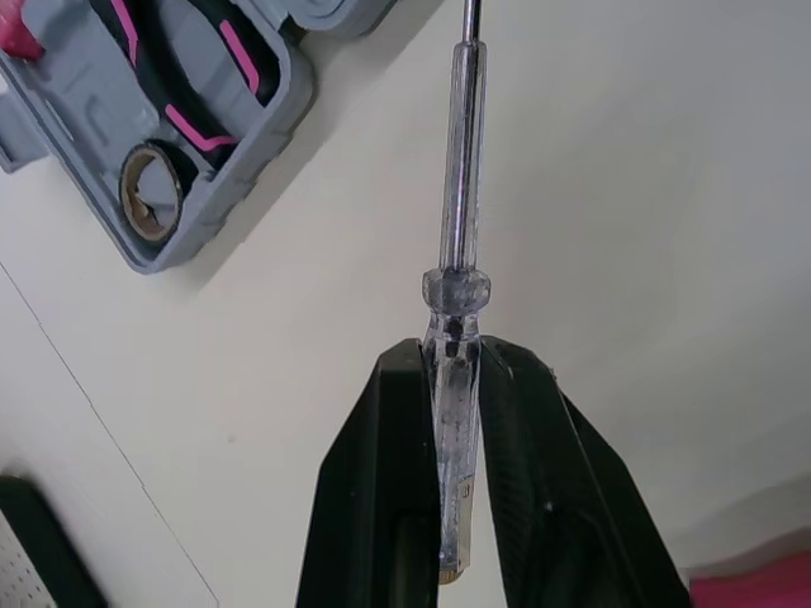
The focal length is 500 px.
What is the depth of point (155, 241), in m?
0.211
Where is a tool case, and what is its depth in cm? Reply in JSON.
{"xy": [74, 104], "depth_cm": 23.2}
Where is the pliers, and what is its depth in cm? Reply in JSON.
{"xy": [131, 22], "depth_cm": 19.0}
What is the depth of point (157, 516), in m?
0.290
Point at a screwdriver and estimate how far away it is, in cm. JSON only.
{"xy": [454, 288], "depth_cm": 9.6}
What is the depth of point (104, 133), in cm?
22.6
